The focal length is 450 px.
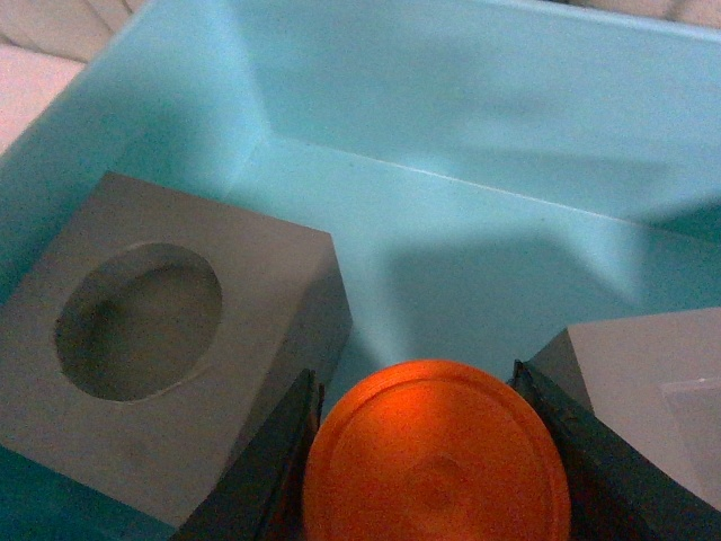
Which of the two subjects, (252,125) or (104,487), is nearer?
(104,487)

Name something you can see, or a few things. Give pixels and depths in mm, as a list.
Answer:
- round-recess cube [148,339]: 141 mm
- orange cylinder [433,455]: 78 mm

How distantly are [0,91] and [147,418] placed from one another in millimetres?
322

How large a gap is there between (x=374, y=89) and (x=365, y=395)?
6.97 inches

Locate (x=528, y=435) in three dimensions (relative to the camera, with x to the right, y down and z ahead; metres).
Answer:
(0.030, 0.028, 0.079)

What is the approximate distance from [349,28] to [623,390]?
0.573 ft

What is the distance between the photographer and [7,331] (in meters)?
0.14

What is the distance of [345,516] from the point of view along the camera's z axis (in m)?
0.07

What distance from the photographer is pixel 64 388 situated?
0.13m

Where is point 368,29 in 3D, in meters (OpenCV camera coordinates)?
(0.003, -0.106, 0.192)

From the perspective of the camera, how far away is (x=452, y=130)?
8.76 inches

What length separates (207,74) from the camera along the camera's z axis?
21.1 cm

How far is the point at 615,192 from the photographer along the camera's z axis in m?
0.22

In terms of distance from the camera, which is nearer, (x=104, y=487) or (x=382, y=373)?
(x=382, y=373)

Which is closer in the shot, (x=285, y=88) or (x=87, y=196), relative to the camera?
(x=87, y=196)

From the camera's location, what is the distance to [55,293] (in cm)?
14.1

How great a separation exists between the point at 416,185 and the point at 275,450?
20.2cm

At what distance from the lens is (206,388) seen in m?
0.12
